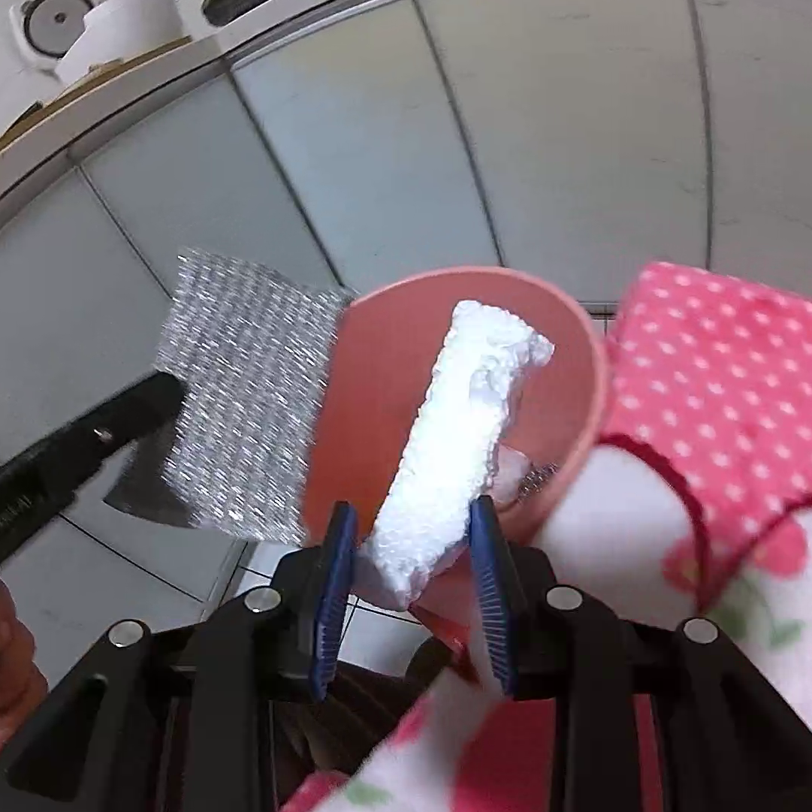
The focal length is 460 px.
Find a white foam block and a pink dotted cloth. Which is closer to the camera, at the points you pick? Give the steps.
White foam block: pixel (449, 459), depth ≈ 12.7 cm
Pink dotted cloth: pixel (775, 401), depth ≈ 18.0 cm
Compare the depths: 12.7 < 18.0
Closer: white foam block
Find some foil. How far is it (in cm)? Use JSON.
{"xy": [249, 340], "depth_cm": 18.3}
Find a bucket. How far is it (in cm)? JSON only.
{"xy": [391, 333], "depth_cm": 36.2}
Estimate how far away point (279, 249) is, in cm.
84.8
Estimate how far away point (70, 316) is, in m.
0.48
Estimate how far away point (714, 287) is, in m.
0.23
